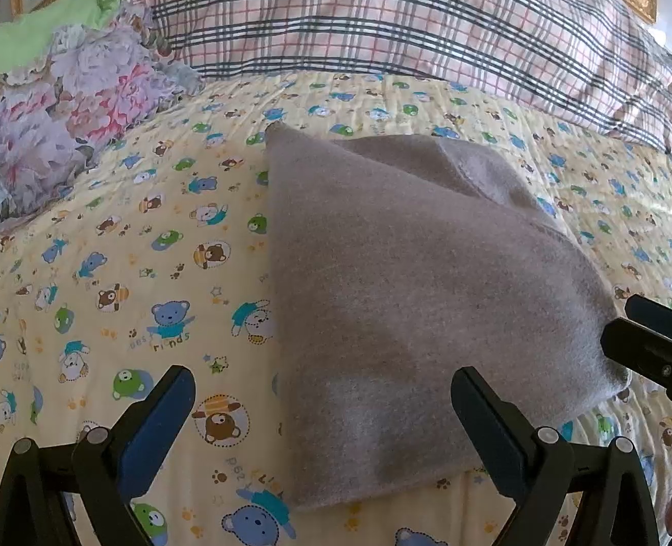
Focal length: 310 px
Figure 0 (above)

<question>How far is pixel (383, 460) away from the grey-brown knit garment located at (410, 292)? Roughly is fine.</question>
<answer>approx 8cm</answer>
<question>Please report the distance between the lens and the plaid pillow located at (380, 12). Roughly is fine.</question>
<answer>The plaid pillow located at (380, 12) sits about 39cm away.</answer>
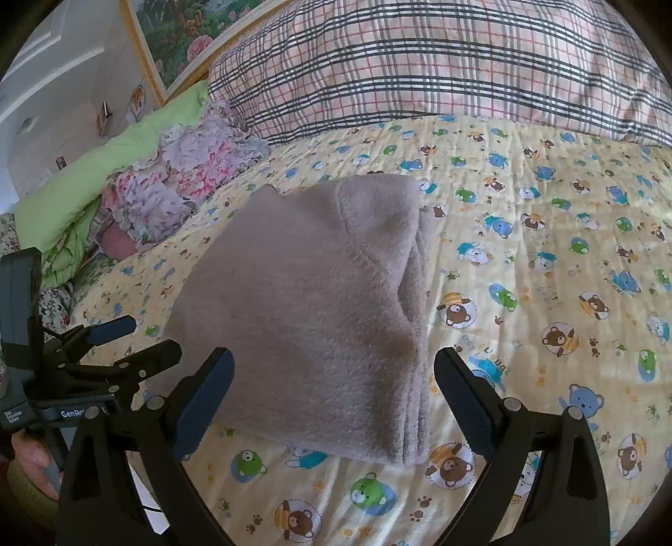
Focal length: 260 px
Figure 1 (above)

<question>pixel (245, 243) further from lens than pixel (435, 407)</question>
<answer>yes</answer>
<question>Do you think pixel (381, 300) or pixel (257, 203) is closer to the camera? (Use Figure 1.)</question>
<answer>Pixel (381, 300) is the nearer one.</answer>
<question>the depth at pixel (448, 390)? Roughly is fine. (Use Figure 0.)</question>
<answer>Looks like 13cm.</answer>
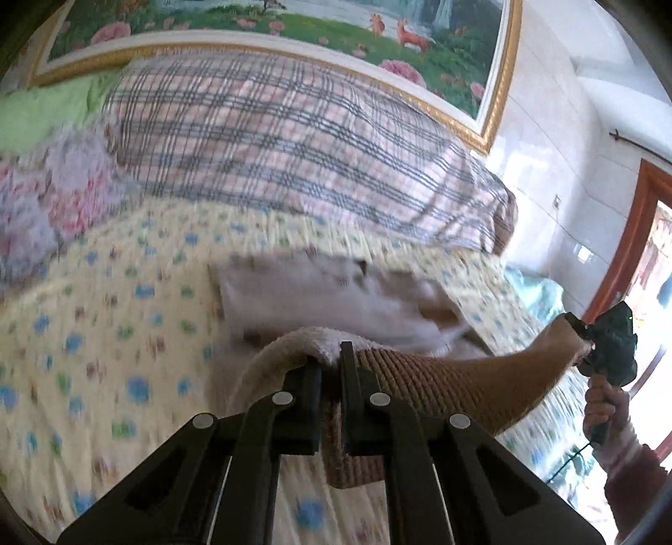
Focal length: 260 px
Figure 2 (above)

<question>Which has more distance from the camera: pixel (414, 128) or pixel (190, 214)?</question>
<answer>Pixel (414, 128).</answer>
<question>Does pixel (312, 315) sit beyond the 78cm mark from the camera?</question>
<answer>no</answer>
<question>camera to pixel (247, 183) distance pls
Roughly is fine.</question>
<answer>Pixel (247, 183) sits about 59cm away.</answer>
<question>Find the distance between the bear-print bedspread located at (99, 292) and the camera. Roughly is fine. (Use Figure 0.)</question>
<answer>Approximately 20cm.</answer>
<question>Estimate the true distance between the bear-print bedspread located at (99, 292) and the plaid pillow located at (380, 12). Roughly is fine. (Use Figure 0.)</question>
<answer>~57cm</answer>
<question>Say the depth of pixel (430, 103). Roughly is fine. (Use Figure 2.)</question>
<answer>Looks like 78cm.</answer>
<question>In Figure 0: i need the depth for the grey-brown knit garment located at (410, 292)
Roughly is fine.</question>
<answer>About 15cm.</answer>
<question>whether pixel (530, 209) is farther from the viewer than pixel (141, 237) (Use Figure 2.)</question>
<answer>yes</answer>
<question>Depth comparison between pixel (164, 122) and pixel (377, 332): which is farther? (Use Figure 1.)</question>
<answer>Pixel (164, 122) is the farther one.</answer>
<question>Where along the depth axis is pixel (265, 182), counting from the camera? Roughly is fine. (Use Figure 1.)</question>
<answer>The camera is 47cm from pixel (265, 182).</answer>
